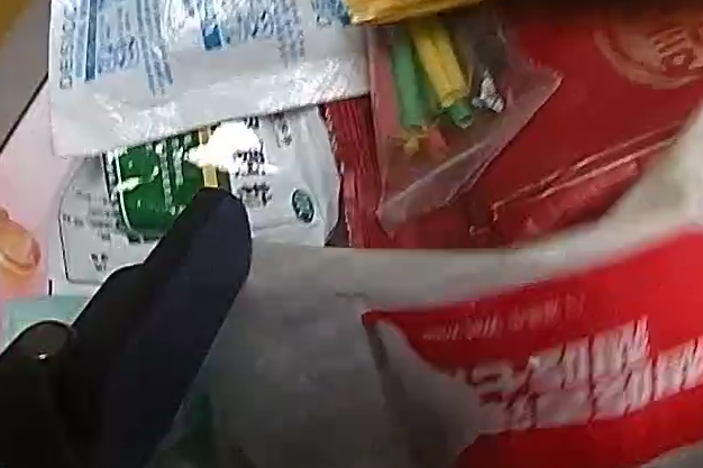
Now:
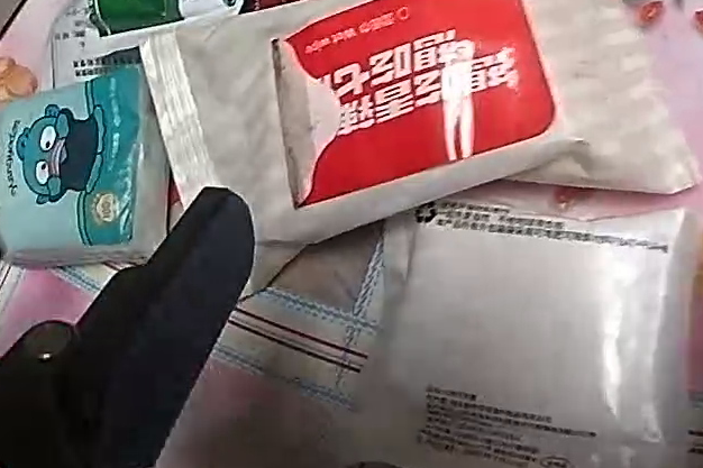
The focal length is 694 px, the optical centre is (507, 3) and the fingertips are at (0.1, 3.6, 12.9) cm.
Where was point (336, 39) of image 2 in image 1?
[480, 329]
